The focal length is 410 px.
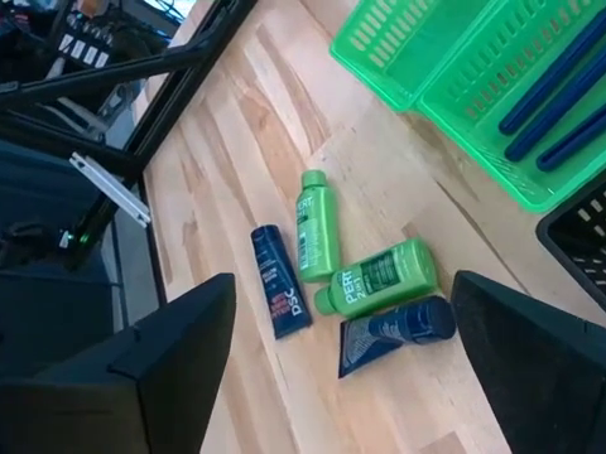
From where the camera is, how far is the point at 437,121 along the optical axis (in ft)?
0.81

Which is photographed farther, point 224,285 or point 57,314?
point 57,314

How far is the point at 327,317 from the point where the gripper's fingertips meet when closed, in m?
0.25

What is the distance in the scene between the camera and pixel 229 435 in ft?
1.33

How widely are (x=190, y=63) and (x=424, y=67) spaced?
0.38m

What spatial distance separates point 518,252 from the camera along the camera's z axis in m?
0.25

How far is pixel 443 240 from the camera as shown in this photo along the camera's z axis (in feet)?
0.95

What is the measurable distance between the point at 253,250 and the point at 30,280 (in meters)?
2.58

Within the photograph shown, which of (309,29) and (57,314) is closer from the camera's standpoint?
(309,29)

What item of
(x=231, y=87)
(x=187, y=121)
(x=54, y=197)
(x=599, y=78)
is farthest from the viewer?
(x=54, y=197)

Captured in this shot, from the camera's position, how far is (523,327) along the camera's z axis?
76mm

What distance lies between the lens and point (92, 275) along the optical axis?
2771mm

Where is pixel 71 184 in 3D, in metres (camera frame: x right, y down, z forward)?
(-1.667, -0.304, 2.980)

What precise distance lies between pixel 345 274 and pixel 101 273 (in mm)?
2883

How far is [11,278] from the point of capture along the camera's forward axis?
7.885ft

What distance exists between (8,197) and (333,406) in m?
3.03

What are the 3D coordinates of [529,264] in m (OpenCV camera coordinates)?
(0.139, 0.023, 0.247)

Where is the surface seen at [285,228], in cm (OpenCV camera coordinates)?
(-1.7, 0.2, 41.2)

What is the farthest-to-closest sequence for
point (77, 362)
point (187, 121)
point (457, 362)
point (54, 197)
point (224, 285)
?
point (54, 197), point (187, 121), point (457, 362), point (224, 285), point (77, 362)

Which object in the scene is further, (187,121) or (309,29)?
(187,121)

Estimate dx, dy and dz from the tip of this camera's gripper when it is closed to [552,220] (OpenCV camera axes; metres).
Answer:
(0.107, -0.021, 0.085)

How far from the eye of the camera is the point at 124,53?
1605 millimetres

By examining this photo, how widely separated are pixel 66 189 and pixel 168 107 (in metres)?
2.74

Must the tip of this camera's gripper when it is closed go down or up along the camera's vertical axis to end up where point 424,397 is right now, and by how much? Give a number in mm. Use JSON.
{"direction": "down", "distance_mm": 98}

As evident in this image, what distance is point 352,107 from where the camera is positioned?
38.3 cm

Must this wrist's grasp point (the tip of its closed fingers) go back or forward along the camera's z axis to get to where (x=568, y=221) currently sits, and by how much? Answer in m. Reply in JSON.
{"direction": "forward", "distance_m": 0.087}

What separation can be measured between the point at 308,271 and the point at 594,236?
201 millimetres
